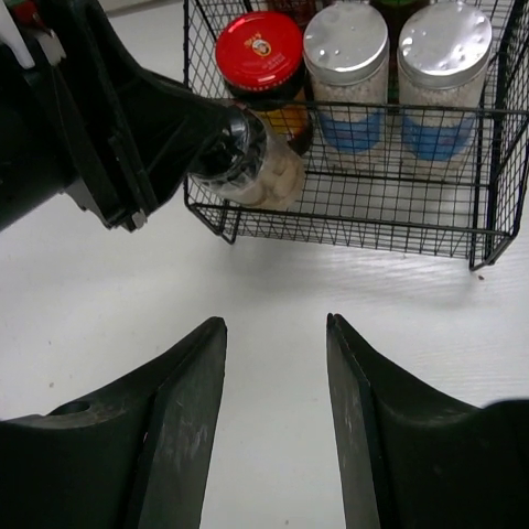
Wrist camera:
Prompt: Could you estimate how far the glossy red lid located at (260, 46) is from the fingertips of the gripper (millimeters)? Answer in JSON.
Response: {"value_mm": 245}

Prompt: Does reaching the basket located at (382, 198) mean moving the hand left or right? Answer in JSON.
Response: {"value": "right"}

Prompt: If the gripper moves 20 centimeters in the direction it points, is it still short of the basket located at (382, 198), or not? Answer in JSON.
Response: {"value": true}

